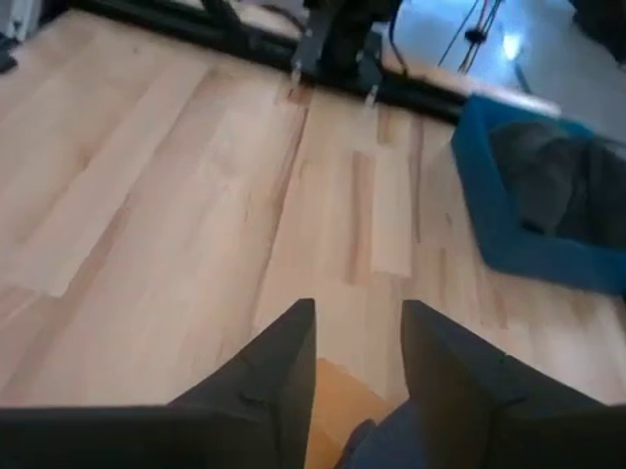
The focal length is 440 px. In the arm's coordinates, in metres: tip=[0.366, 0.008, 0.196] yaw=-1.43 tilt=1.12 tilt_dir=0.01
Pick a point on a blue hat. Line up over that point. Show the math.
Blue hat: pixel (374, 449)
Where the gripper would land: below the image
Error right in the image ≈ 0.051 m
Error up in the image ≈ 0.014 m
Image right, in the arm's axes = (cos(yaw), sin(yaw)) = (cos(-1.43), sin(-1.43)) = (0.140, -0.990)
Image up, in the arm's axes = (-sin(yaw), cos(yaw)) = (0.990, 0.140)
Move = error right × image right + error up × image up = 0.051 × (0.140, -0.990) + 0.014 × (0.990, 0.140) = (0.021, -0.049) m
Goal = tip + move = (0.366, 0.008) + (0.021, -0.049) = (0.387, -0.041) m
Distance to move = √(0.021² + (-0.049)²) = 0.053 m
Lined up before moving (within 0.02 m)? 0.053 ≥ 0.02, so no
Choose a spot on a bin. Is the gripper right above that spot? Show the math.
Bin: pixel (552, 261)
Where the gripper would land: below the image
Error right in the image ≈ 0.267 m
Error up in the image ≈ 0.218 m
Image right, in the arm's axes = (cos(yaw), sin(yaw)) = (cos(-1.43), sin(-1.43)) = (0.140, -0.990)
Image up, in the arm's axes = (-sin(yaw), cos(yaw)) = (0.990, 0.140)
Move = error right × image right + error up × image up = 0.267 × (0.140, -0.990) + 0.218 × (0.990, 0.140) = (0.253, -0.234) m
Goal = tip + move = (0.366, 0.008) + (0.253, -0.234) = (0.619, -0.226) m
Distance to move = √(0.253² + (-0.234)²) = 0.345 m
Lined up (within 0.02 m)? 0.345 ≥ 0.02, so no
